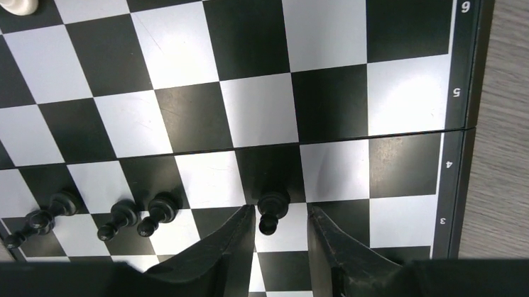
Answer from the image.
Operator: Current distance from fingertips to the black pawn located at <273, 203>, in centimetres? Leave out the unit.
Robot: 0.5
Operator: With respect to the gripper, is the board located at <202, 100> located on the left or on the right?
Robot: left
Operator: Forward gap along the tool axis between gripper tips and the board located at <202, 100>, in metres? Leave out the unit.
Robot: 0.033
